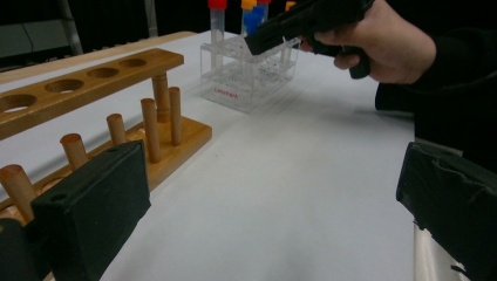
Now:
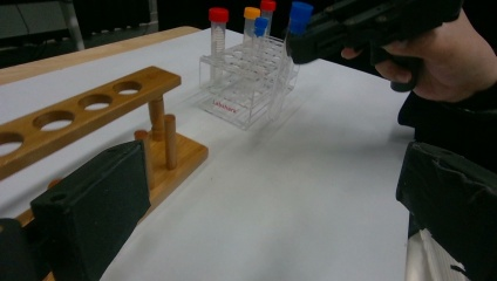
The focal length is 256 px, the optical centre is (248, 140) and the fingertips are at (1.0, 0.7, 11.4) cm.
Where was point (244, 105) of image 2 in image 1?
[245, 90]
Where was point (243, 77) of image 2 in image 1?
[243, 63]
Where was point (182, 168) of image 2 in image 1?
[187, 144]
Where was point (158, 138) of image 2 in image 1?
[163, 119]
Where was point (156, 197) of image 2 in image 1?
[162, 170]
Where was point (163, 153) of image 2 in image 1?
[168, 132]
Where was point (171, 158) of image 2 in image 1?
[177, 133]
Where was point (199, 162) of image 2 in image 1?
[204, 141]
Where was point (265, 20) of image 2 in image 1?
[262, 9]
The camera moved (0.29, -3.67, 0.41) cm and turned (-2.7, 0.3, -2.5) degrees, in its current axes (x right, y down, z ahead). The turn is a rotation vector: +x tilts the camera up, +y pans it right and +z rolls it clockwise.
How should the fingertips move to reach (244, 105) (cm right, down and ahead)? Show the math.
In image 1: (245, 90)
Lens distortion: small
Corrected for the turn = (245, 90) rotated by (2.7, -0.3, 2.5) degrees = (246, 77)
Parallax in y = 77 - 105 = -28 px
Pixels from centre = 77 - 140 = -63 px
Depth = (focal length * move down - pixels from centre * move ahead) / parallax = (256 * (-3.67) - (-63) * 0.41) / (-28) = (-939.52 - (-25.83)) / (-28) = -913.69 / (-28) = 32.6 cm
Right of the camera = (x - centre x) * depth / focal length = (244 - 248) * 32.6 / 256 = -0.5 cm
Down from the camera = (y - centre y) * depth / focal length = (105 - 140) * 32.6 / 256 = -4.5 cm
From the fingertips = (right, down, depth) - fingertips = (-0.5, -4.5, 32.6) - (1.0, 0.7, 11.4) = (-1.5, -5.2, 21.2) cm
Would closing now pinch that exact spot? no
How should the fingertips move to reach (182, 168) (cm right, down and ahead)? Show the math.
In image 1: (187, 144)
Lens distortion: small
Corrected for the turn = (187, 144) rotated by (2.7, -0.3, 2.5) degrees = (186, 129)
Parallax in y = 129 - 168 = -39 px
Pixels from centre = 129 - 140 = -11 px
Depth = (focal length * move down - pixels from centre * move ahead) / parallax = (256 * (-3.67) - (-11) * 0.41) / (-39) = (-939.52 - (-4.51)) / (-39) = -935.01 / (-39) = 24.0 cm
Right of the camera = (x - centre x) * depth / focal length = (182 - 248) * 24.0 / 256 = -6.2 cm
Down from the camera = (y - centre y) * depth / focal length = (168 - 140) * 24.0 / 256 = 2.6 cm
From the fingertips = (right, down, depth) - fingertips = (-6.2, 2.6, 24.0) - (1.0, 0.7, 11.4) = (-7.2, 1.9, 12.6) cm
Would closing now pinch that exact spot? no
